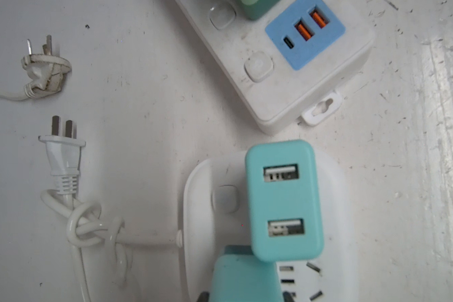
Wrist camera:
With the teal usb charger plug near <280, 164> as the fixed target, is the white square socket block near <283, 93> moved down or up in the image?

down

Is the teal usb charger plug wider than 11 mm across?

yes

For the blue socket block near <298, 51> to reach the teal usb charger plug, which vertical direction in the image does it need to move?

down

Imagine the robot picked up the teal usb charger plug and placed it at the white square socket block near <283, 93>. Would it have moved the object closer to the camera or farther from the camera?

farther

depth relative to the camera, the blue socket block near <298, 51> vs the teal usb charger plug: farther or closer?

farther

